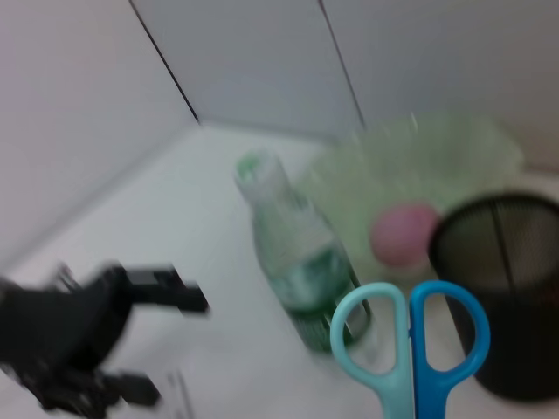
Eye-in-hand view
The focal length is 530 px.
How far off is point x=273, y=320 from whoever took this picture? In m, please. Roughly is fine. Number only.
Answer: 0.49
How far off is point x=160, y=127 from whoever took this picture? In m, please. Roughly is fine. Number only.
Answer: 0.91
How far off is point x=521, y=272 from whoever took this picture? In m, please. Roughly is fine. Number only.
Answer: 0.36
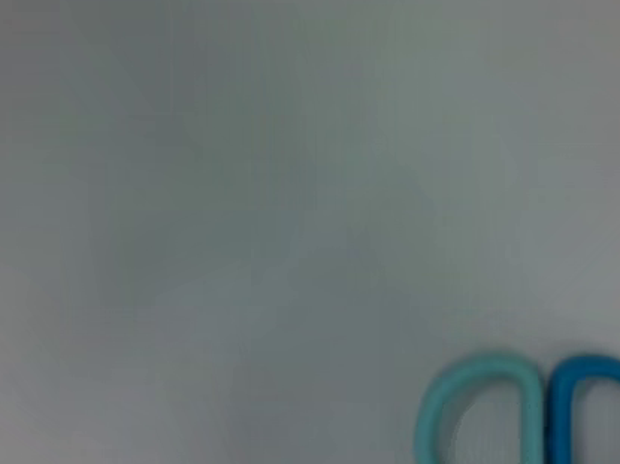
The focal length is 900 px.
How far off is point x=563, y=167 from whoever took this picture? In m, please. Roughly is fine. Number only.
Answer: 0.19
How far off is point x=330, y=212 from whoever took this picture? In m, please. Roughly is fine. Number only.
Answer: 0.19
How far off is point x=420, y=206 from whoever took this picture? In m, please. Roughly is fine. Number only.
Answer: 0.19
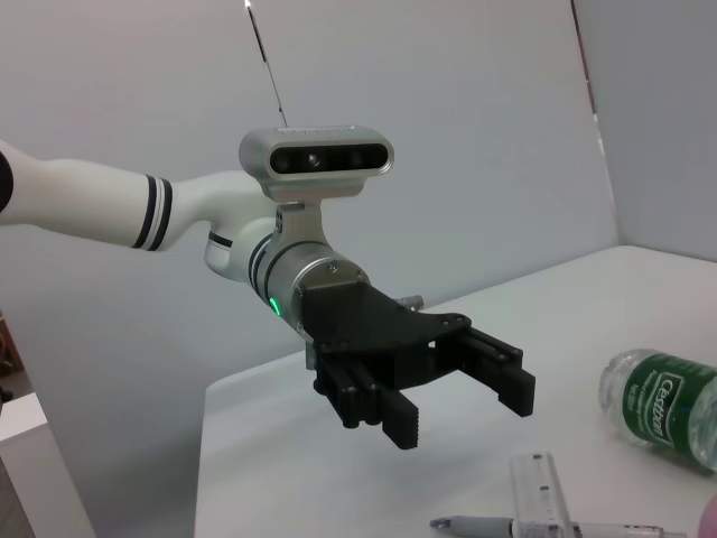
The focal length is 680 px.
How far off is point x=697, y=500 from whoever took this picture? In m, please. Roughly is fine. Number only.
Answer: 0.39
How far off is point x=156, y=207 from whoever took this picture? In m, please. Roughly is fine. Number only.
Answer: 0.57
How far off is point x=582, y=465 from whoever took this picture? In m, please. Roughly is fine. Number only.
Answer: 0.46
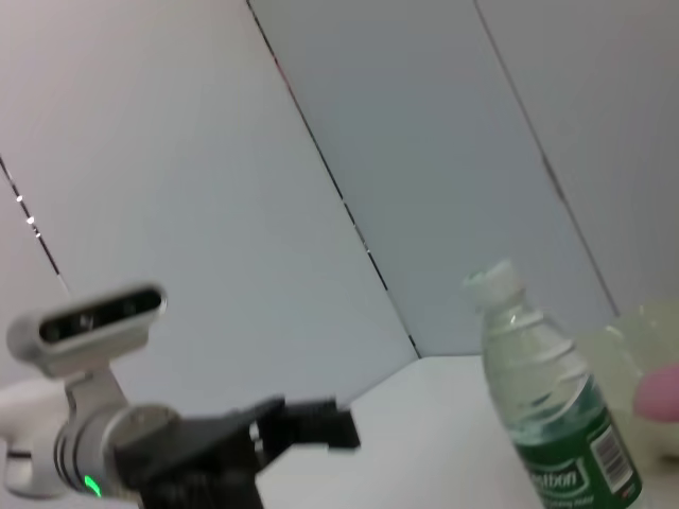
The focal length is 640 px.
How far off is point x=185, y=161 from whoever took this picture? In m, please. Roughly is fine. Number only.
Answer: 0.89
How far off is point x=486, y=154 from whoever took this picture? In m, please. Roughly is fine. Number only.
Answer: 0.69
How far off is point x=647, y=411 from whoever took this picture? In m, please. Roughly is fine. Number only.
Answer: 0.41
